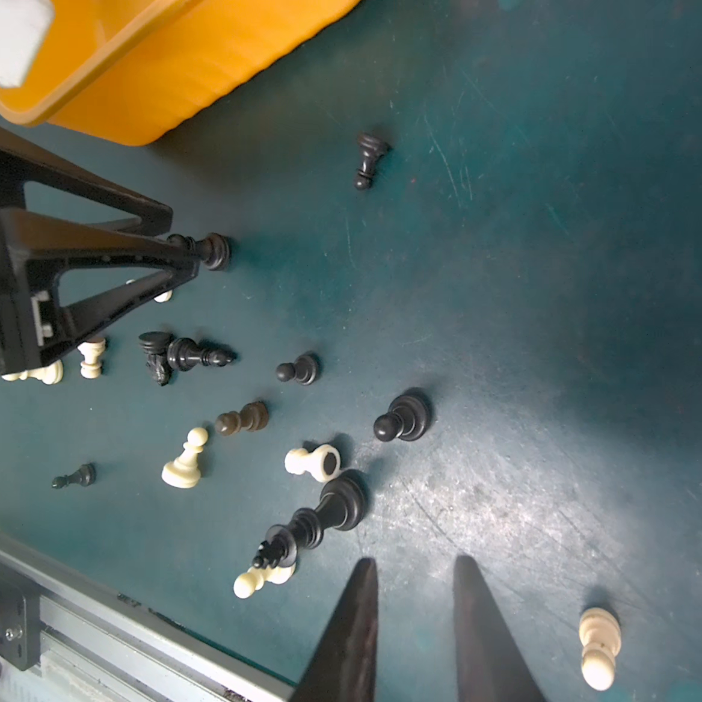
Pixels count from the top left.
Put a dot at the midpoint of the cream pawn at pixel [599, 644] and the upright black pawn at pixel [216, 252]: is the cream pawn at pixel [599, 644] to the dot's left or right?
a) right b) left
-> a
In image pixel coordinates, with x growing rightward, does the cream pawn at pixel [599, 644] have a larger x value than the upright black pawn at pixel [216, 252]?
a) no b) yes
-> b
